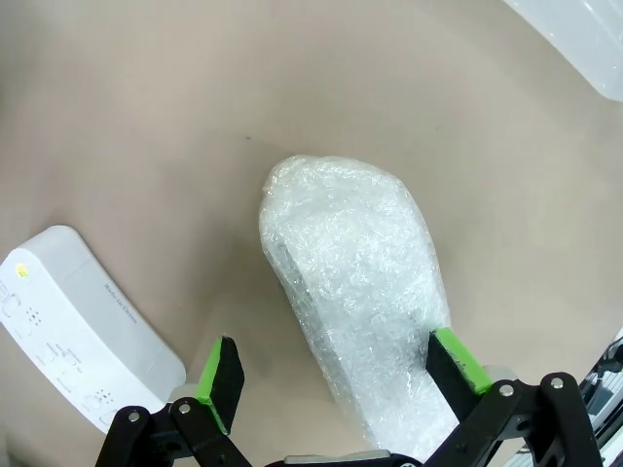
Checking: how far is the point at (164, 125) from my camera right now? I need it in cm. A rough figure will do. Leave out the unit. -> 17
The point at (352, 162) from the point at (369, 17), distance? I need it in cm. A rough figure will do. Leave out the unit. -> 8
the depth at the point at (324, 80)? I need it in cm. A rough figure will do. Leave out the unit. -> 17
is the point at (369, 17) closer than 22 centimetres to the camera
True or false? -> True
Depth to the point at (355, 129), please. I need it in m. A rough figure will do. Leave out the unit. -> 0.18
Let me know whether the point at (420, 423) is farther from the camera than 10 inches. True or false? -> False
